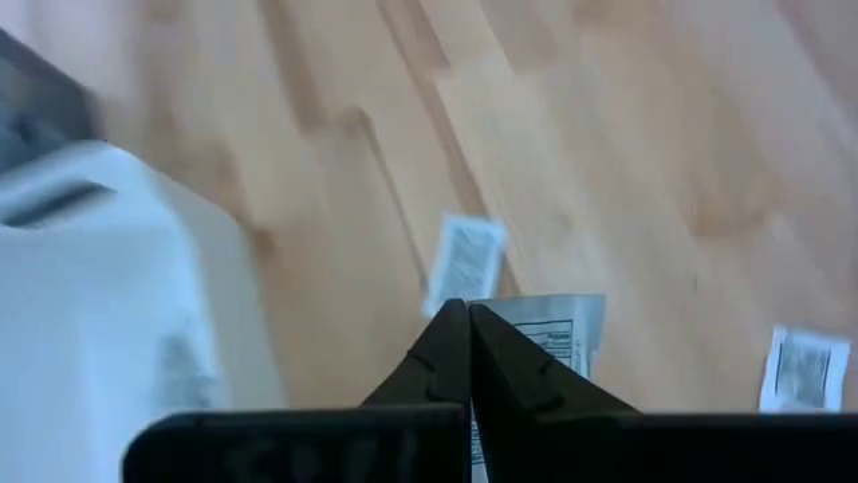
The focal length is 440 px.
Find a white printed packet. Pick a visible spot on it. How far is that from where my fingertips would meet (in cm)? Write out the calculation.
Where the fingertips would meet: pixel (473, 321), depth: about 11.0 cm
White printed packet: pixel (465, 274), depth: about 22.7 cm
Forward = object depth - fingertip depth = 22.7 - 11.0 = 11.7 cm
Right of the fingertips: about 0.7 cm
Down from the fingertips: about -0.4 cm
Distance = sqrt(forward^2 + right^2 + down^2) = sqrt(11.7^2 + 0.7^2 + (-0.4)^2) = 11.7 cm
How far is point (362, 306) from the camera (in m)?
0.236
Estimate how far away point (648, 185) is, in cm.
21.9
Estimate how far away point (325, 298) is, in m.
0.242
